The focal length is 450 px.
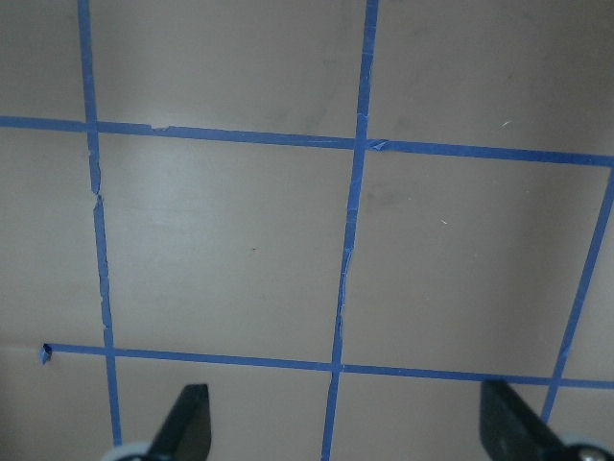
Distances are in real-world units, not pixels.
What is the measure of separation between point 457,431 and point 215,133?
41.3 cm

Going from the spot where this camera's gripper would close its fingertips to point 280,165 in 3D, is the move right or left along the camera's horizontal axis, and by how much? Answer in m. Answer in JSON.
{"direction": "left", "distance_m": 0.038}

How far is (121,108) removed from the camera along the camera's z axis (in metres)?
0.396

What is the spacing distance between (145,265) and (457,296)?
1.026 feet

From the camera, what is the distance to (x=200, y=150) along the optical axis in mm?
406

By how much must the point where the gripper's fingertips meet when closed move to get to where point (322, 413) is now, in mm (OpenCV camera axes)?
(4, 144, 335)

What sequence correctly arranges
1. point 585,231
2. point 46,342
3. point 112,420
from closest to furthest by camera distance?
point 585,231, point 46,342, point 112,420

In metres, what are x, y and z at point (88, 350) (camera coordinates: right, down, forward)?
(-0.235, 0.126, 0.476)

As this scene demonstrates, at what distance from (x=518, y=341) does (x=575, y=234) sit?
0.123m

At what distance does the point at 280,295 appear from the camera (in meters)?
0.450

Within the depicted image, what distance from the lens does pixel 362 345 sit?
46.6 cm

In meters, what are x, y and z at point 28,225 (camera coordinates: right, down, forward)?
(-0.273, -0.006, 0.432)

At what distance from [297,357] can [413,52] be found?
317 millimetres

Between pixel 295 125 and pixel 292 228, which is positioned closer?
pixel 295 125

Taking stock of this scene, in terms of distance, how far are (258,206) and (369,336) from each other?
17.8 centimetres

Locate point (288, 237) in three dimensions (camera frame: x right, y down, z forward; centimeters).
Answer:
(-2.0, 0.6, 43.1)

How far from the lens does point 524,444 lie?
0.115 metres

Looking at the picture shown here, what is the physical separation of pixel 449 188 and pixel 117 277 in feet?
1.100

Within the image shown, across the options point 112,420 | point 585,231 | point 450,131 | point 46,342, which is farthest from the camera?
point 112,420

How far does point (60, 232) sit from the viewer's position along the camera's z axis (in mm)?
434

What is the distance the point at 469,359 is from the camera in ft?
1.539

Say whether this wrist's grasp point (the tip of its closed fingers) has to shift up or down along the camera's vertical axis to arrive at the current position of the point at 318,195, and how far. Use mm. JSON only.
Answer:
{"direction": "up", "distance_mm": 92}

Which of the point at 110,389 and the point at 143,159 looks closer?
the point at 143,159

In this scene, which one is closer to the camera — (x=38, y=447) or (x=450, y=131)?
(x=450, y=131)

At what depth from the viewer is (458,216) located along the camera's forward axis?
0.420 meters

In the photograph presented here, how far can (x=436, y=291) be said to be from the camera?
0.445 meters

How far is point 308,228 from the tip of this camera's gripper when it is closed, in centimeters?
27.4
